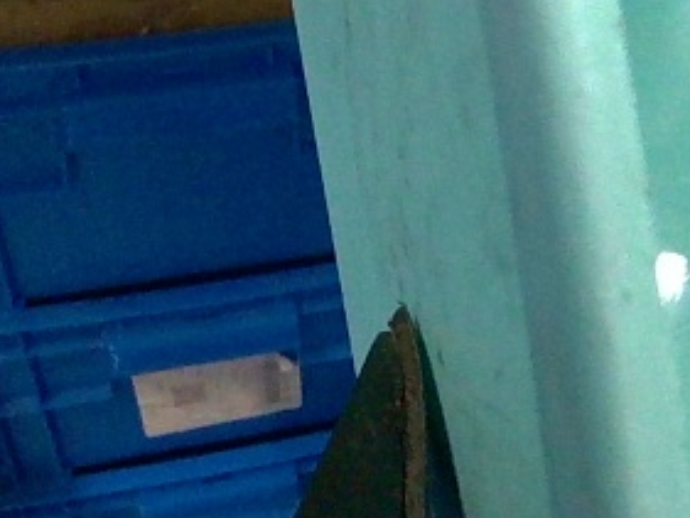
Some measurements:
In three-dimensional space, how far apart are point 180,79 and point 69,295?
Approximately 5.7 in.
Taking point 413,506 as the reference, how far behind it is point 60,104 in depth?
Around 13.2 in, I think.
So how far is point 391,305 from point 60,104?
That's roughly 13.4 in.
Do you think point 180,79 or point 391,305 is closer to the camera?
Should be point 391,305.
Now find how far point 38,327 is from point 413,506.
That's roughly 17.6 in.
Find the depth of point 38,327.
I'd say 19.7 in.
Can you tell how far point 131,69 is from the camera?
Approximately 16.5 in.
